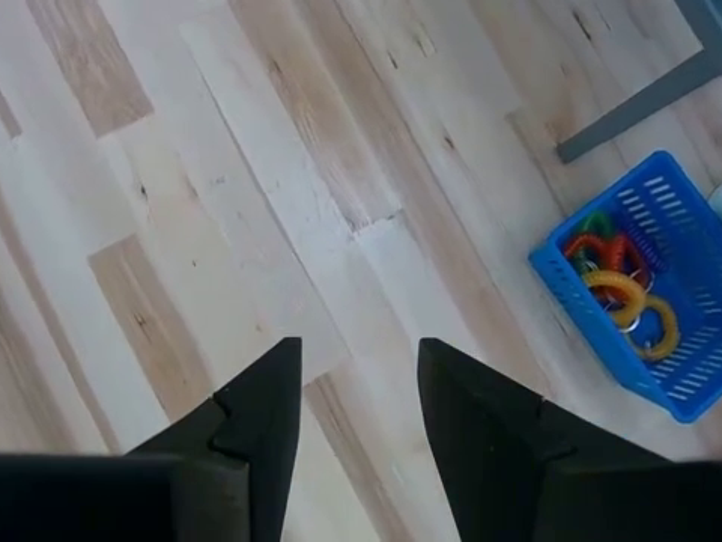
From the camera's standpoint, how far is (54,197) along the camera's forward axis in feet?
1.07

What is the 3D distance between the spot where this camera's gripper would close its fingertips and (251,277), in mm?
252

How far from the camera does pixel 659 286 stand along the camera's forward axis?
0.41m

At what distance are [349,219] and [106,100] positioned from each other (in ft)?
0.65

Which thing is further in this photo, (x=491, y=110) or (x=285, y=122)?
(x=491, y=110)

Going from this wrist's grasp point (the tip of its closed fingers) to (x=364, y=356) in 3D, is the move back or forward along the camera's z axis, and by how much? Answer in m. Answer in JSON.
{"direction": "forward", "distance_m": 0.249}

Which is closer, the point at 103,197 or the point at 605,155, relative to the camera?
the point at 103,197

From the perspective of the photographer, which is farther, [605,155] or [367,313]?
[605,155]

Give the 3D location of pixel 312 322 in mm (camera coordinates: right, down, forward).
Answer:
(-36, 38, 354)

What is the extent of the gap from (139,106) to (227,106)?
0.06 meters

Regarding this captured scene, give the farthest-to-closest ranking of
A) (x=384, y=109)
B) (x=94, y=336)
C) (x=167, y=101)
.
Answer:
(x=384, y=109) → (x=167, y=101) → (x=94, y=336)

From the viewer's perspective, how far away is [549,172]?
0.40m

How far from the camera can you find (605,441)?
6.5cm

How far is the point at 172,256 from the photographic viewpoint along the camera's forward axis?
339 mm

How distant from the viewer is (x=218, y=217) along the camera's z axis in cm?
34.8

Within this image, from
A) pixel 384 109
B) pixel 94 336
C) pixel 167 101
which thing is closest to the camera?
pixel 94 336

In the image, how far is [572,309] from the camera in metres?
0.38

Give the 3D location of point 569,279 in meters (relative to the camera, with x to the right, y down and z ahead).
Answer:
(0.139, 0.006, 0.342)

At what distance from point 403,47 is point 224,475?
15.56 inches

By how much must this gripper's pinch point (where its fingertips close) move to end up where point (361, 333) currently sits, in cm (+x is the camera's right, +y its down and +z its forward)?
(-0.1, 2.7, 25.0)

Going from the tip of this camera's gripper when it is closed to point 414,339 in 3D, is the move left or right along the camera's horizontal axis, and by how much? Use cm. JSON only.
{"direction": "right", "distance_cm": 3.8}

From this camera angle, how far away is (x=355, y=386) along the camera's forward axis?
0.35 m

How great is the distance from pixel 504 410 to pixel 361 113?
336 millimetres

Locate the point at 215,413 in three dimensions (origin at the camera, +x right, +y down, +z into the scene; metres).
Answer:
(-0.021, 0.020, 0.069)

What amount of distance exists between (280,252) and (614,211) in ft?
0.85

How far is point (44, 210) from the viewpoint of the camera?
32.5 centimetres

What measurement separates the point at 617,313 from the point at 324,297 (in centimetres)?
21.9
